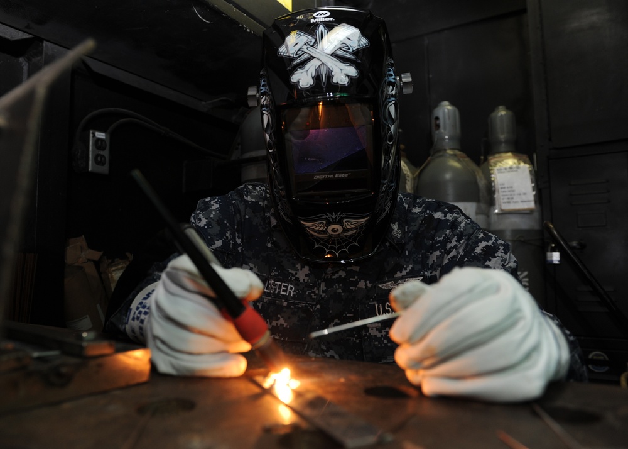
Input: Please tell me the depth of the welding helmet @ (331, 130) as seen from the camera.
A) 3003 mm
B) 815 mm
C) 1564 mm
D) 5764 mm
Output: B) 815 mm
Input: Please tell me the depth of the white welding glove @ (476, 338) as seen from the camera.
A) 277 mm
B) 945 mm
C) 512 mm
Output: C) 512 mm
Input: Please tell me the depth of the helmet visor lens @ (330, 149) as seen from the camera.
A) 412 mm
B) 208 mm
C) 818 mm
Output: C) 818 mm
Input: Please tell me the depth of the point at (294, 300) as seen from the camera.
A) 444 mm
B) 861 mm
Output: B) 861 mm
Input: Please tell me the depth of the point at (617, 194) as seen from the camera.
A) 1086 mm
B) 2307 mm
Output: A) 1086 mm
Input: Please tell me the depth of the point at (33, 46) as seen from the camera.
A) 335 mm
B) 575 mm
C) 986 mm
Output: C) 986 mm
